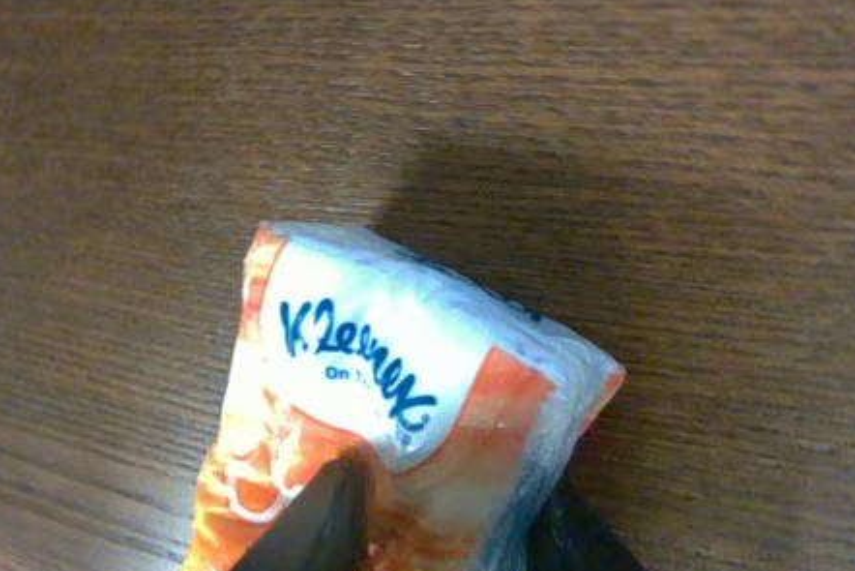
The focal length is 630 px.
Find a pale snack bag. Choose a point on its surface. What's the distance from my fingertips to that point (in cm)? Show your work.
Where the fingertips would meet: at (438, 495), depth ≈ 9.5 cm
Pale snack bag: at (399, 370), depth ≈ 7.9 cm
Ahead = object depth − fingertip depth = 7.9 − 9.5 = -1.6 cm
Right of the fingertips ≈ -0.5 cm
Down from the fingertips ≈ -2.2 cm
Distance = √(ahead² + right² + down²) = √((-1.6)² + (-0.5)² + (-2.2)²) = 2.8 cm
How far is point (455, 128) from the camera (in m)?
0.106
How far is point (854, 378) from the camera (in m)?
0.085
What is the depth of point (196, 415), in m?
0.130
